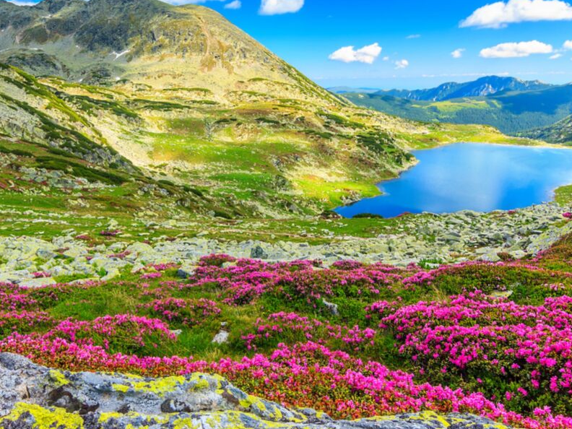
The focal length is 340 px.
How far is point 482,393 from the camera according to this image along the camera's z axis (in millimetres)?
7366

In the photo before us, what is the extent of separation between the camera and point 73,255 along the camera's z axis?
23194mm

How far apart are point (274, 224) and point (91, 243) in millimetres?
25069

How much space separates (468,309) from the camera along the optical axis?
1065 centimetres

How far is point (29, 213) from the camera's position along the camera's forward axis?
36.7m

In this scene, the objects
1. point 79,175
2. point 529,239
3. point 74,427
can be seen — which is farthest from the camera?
point 79,175

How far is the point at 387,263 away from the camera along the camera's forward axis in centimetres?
2046

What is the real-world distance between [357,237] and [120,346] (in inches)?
1291

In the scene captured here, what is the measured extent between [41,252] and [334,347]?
70.2 feet

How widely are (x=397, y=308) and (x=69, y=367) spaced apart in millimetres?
9318

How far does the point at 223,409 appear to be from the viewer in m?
5.52

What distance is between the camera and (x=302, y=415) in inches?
233

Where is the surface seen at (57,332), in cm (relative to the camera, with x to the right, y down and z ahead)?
(-596, 307, 887)

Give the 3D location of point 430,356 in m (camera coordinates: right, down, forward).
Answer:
(3.76, 3.71, 9.20)

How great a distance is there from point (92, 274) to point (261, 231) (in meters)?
24.1

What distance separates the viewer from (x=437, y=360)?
29.5ft

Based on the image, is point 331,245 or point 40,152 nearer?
point 331,245

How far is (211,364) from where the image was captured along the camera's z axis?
7.63m

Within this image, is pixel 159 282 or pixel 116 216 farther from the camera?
pixel 116 216

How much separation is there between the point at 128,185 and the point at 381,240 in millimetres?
43254

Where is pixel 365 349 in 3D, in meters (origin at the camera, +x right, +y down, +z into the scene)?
(2.28, 3.89, 10.04)

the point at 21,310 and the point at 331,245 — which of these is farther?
the point at 331,245

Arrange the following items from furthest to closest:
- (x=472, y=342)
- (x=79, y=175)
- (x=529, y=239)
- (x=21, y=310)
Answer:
(x=79, y=175), (x=529, y=239), (x=21, y=310), (x=472, y=342)
